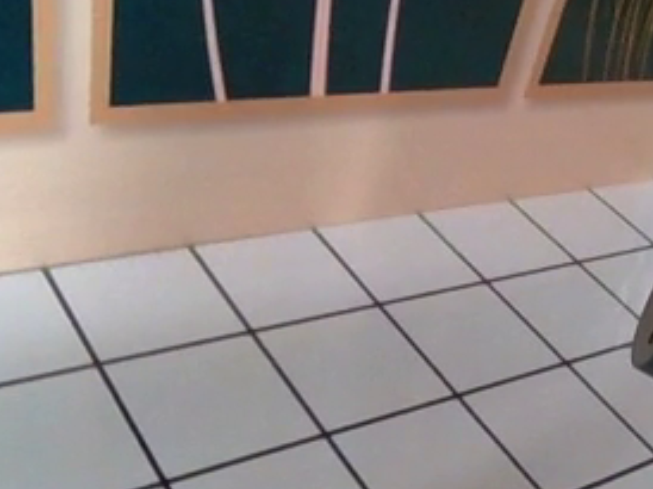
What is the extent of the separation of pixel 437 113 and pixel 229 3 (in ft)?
0.66

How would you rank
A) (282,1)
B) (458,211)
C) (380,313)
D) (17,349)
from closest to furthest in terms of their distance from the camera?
(17,349) < (282,1) < (380,313) < (458,211)

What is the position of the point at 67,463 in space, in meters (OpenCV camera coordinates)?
(-0.135, 0.117, 0.515)

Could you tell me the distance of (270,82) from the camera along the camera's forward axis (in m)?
0.65

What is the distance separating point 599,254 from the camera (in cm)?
79.6

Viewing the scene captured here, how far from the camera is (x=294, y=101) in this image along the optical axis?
671 mm

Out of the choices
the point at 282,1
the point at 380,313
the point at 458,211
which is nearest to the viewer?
the point at 282,1

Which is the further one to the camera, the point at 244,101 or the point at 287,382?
the point at 244,101

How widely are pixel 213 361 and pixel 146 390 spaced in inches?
1.91

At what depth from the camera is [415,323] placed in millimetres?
668

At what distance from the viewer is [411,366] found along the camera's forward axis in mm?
630

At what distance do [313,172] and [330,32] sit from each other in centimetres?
10.7

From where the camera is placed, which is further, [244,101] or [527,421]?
[244,101]

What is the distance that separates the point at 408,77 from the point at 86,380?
0.32 m

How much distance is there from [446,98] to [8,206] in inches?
12.75

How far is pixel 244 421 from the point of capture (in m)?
0.56

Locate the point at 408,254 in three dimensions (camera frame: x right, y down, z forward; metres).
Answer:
(0.066, 0.008, 0.741)

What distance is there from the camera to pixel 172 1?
1.939ft

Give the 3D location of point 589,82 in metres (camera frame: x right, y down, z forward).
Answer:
(0.227, -0.139, 0.805)

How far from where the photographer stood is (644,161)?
2.990 ft

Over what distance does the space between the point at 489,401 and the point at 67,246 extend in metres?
0.29

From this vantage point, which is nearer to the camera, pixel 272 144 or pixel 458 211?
pixel 272 144

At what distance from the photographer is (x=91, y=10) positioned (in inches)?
22.54
